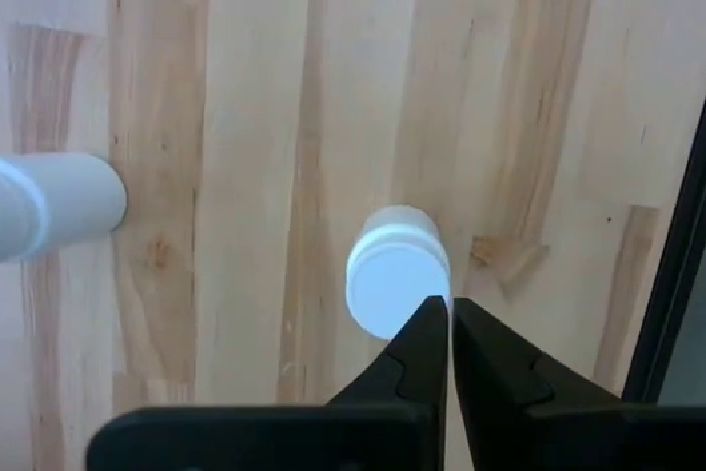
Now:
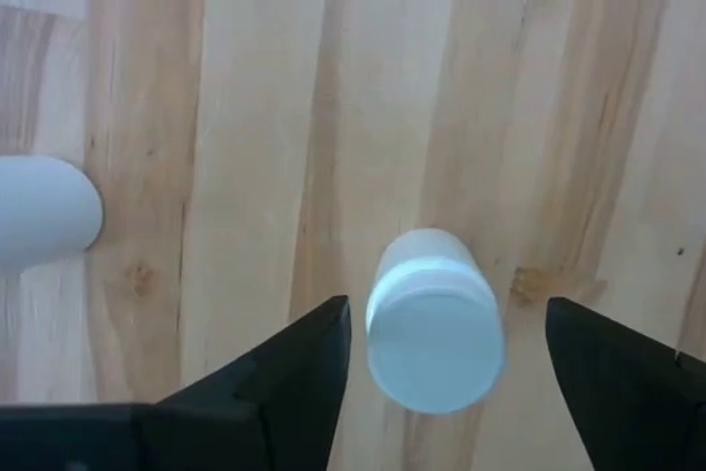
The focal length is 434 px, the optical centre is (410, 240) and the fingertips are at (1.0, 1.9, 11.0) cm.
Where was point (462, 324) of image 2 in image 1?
[417, 272]
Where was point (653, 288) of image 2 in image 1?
[587, 251]
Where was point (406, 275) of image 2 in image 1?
[377, 236]
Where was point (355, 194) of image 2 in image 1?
[338, 178]
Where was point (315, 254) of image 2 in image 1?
[306, 228]
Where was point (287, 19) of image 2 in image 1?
[276, 35]
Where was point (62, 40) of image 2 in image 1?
[88, 56]
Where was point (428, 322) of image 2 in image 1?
[392, 270]
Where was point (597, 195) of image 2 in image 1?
[538, 175]
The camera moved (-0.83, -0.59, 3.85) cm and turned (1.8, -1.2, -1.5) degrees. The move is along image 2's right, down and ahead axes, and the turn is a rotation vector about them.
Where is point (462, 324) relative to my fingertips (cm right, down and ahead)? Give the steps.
In image 1: (417, 272)
Lens distortion: small
Without the rotation = (417, 272) rotated by (-1.8, 1.2, 1.5) degrees = (425, 286)
Parallax in y = 286 - 324 = -38 px
Pixels from centre = 286 - 240 = 46 px
Depth = (focal length × move down - pixels from centre × move ahead) / parallax = (434 × (-0.59) - 46 × 3.85) / (-38) = (-256.06 - 177.1) / (-38) = -433.16 / (-38) = 11.4 cm
Right of the camera = (x - centre x) × depth / focal length = (462 - 410) × 11.4 / 434 = 1.4 cm
Down from the camera = (y - centre y) × depth / focal length = (324 - 240) × 11.4 / 434 = 2.2 cm
From the fingertips = (right, down, depth) - fingertips = (1.4, 2.2, 11.4) - (1.0, 1.9, 11.0) = (0.4, 0.3, 0.4) cm
Between the fingers? yes
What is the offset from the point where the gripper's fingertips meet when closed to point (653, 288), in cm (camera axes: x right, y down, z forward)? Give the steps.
In image 1: (587, 251)
Lens distortion: small
Without the rotation = (587, 251) rotated by (-1.8, 1.2, 1.5) degrees = (597, 270)
Parallax in x = 597 - 653 = -56 px
Pixels from centre = 597 - 410 = 187 px
Depth = (focal length × move right - pixels from centre × move ahead) / parallax = (434 × (-0.83) - 187 × 3.85) / (-56) = (-360.22 - 719.95) / (-56) = -1080.17 / (-56) = 19.3 cm
Right of the camera = (x - centre x) × depth / focal length = (653 - 410) × 19.3 / 434 = 10.8 cm
Down from the camera = (y - centre y) × depth / focal length = (288 - 240) × 19.3 / 434 = 2.1 cm
From the fingertips = (right, down, depth) - fingertips = (10.8, 2.1, 19.3) - (1.0, 1.9, 11.0) = (9.8, 0.2, 8.3) cm
Between the fingers? no
